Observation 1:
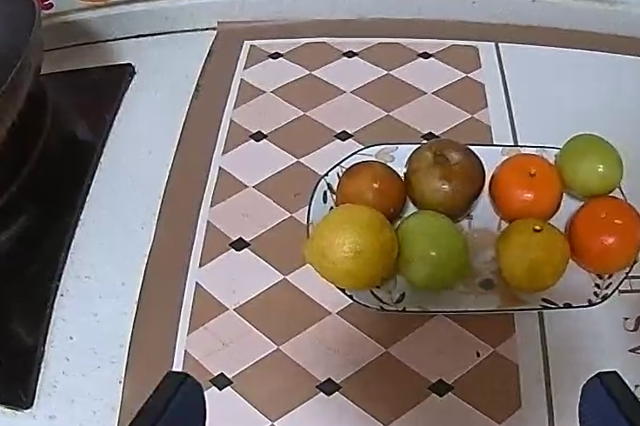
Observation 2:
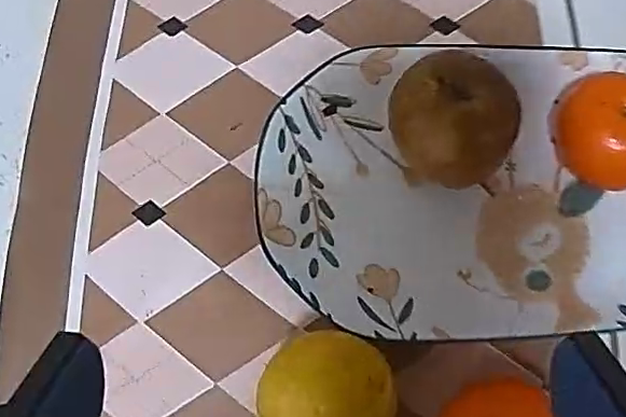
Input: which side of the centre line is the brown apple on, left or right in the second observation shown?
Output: right
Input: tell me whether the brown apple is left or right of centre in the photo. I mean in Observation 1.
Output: right
